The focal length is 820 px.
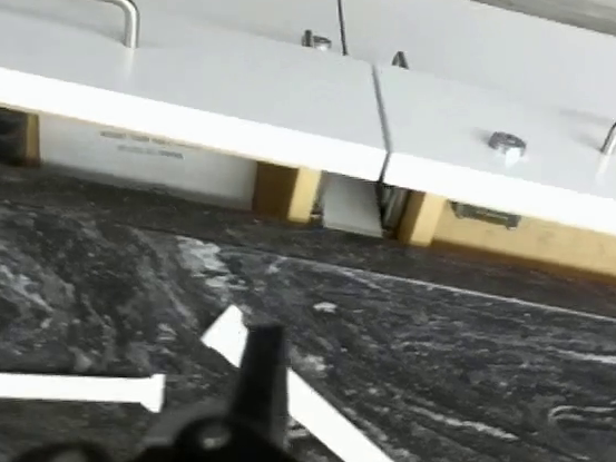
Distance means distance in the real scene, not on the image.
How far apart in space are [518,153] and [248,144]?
0.536ft

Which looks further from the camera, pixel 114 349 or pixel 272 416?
pixel 114 349

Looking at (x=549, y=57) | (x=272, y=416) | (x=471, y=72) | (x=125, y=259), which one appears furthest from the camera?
(x=549, y=57)

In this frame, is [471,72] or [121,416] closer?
[121,416]

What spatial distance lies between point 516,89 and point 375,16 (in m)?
0.217

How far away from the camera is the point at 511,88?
31.68 inches

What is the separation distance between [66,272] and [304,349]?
13.7 centimetres

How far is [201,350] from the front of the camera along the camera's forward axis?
0.468 m

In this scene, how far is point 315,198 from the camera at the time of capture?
20.92 inches

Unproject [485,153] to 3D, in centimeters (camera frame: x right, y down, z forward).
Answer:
(10.7, -4.7, 48.8)

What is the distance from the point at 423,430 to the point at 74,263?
0.231 m

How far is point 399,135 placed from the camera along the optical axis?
483 millimetres

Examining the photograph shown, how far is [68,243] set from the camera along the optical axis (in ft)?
1.426

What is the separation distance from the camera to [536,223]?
524 mm

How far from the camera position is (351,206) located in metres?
0.561

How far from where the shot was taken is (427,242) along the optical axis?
514 millimetres

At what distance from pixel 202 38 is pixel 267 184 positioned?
0.106m

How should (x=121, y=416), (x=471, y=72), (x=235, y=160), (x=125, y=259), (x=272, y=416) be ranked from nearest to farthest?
(x=272, y=416)
(x=125, y=259)
(x=121, y=416)
(x=235, y=160)
(x=471, y=72)

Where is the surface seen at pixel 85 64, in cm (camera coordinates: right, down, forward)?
(-12.6, -9.5, 47.7)

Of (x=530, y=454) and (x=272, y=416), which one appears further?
(x=530, y=454)

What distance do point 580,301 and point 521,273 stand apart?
3.7 cm

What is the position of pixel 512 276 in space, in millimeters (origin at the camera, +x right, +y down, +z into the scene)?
(118, 26, 464)

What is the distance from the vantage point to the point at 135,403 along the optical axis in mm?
487
